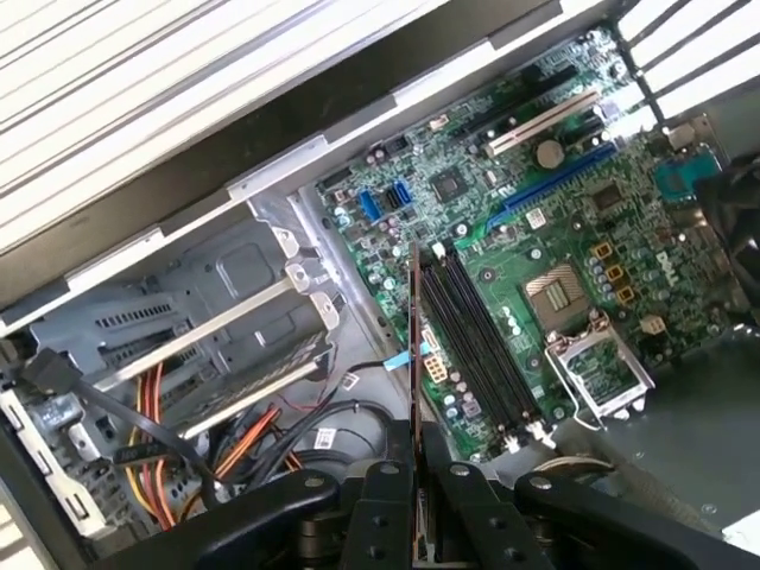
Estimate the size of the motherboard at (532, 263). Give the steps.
Actual span ≈ 24.4 cm
Edge pixels: (398, 337), (717, 163)
Apparent span = sqrt((717 - 398)^2 + (337 - 163)^2) = 363 px
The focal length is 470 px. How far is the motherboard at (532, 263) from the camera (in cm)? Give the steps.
Depth = focal length * actual span / apparent span = 470 * 24.4 / 363 = 31.6 cm
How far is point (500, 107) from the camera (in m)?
0.34
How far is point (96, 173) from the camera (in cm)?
34.3
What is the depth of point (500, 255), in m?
0.35
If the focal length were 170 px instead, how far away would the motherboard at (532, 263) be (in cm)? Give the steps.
Depth = focal length * actual span / apparent span = 170 * 24.4 / 363 = 11.4 cm
